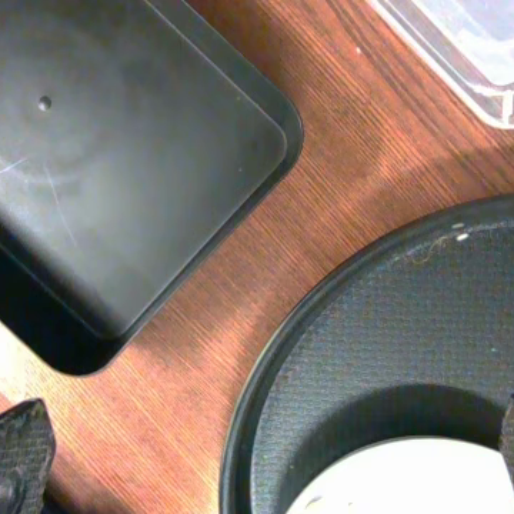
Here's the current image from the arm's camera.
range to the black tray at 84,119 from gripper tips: 9 in
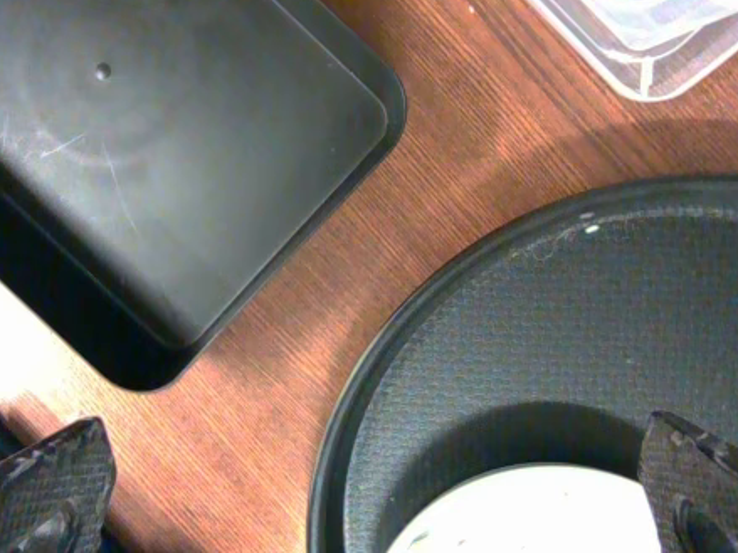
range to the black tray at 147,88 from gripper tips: 9 in
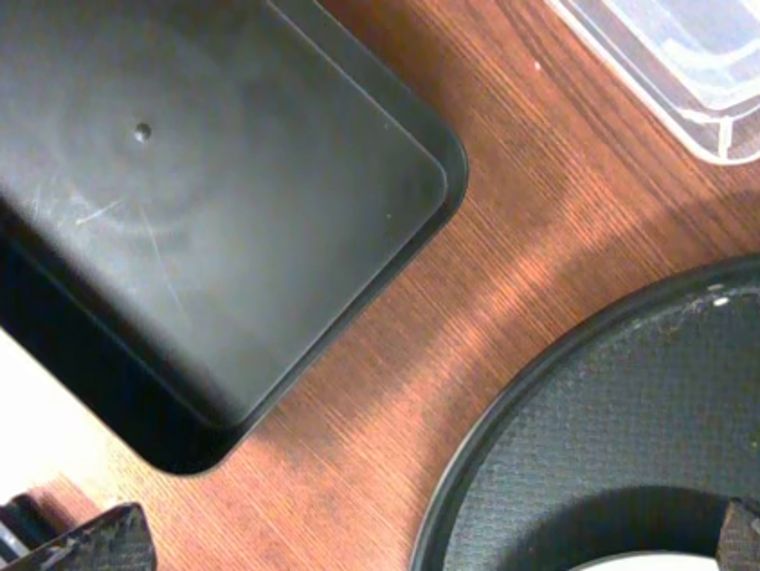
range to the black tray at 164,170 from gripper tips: 10 in
